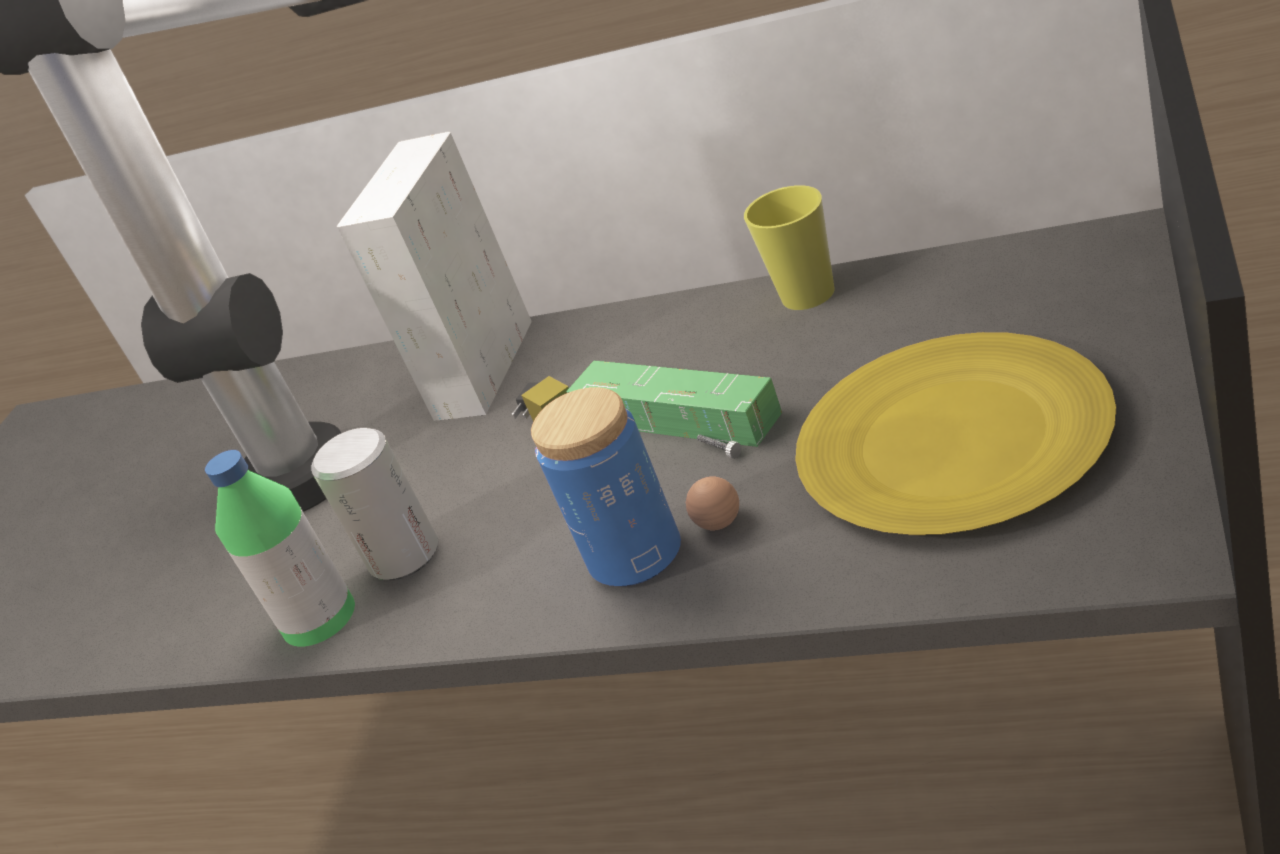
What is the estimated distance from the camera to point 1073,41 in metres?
1.456

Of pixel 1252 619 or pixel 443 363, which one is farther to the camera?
pixel 443 363

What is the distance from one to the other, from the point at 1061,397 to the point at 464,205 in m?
0.603

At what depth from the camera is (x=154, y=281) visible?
1.243 metres

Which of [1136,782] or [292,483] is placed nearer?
[292,483]

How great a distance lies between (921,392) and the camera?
47.24 inches

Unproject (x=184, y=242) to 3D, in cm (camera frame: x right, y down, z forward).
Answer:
(-39.2, -15.9, 123.2)

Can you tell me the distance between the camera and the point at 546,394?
132.7cm

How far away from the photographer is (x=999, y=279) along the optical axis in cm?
130.3

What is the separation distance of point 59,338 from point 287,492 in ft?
9.475

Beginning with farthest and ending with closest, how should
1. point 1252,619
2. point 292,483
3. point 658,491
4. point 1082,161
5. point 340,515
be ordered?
point 1082,161 → point 292,483 → point 340,515 → point 658,491 → point 1252,619

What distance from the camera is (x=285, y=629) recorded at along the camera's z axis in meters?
1.189

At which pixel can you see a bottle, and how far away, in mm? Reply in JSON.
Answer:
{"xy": [278, 553], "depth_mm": 1142}

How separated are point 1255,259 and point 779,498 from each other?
1.596 m

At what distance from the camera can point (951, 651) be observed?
6.352 ft

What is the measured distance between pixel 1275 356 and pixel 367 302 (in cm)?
137.8

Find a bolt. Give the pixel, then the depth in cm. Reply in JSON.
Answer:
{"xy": [729, 447], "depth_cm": 120.8}

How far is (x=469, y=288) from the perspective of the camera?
139.0cm

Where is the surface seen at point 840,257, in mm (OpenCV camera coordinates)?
(233, -197, 1666)
